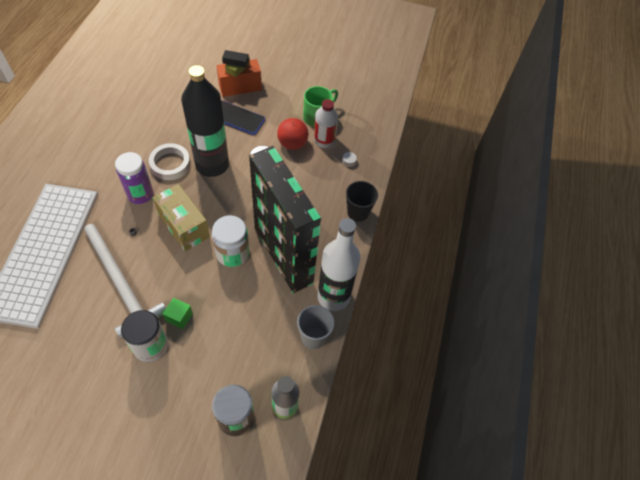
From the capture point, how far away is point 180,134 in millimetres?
1476

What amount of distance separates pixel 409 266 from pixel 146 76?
1.093 m

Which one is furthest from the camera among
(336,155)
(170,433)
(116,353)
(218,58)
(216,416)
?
(218,58)

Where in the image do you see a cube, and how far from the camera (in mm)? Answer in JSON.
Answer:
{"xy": [178, 313], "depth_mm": 1171}

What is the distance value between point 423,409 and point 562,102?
159.0 centimetres

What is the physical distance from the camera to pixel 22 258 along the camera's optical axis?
1.243m

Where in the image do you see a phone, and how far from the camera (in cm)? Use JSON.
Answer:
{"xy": [242, 118], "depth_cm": 150.7}

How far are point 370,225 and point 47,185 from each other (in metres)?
0.797

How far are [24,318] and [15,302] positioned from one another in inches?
1.89

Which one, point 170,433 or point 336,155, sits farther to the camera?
point 336,155

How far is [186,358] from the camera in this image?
1.164m

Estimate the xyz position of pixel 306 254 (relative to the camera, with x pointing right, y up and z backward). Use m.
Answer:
(-0.027, -0.029, -1.126)

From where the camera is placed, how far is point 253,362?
1169 mm

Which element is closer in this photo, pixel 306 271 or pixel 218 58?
pixel 306 271

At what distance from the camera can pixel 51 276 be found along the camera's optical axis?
4.015ft

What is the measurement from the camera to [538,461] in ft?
5.573

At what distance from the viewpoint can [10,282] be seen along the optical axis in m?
1.211

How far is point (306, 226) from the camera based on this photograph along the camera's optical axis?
102.8 centimetres

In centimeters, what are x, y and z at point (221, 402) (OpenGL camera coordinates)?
(-18.2, -29.8, -101.5)

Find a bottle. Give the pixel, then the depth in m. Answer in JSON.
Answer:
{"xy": [326, 125], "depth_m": 1.407}

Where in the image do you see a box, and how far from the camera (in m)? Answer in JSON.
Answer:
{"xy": [182, 217], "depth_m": 1.254}
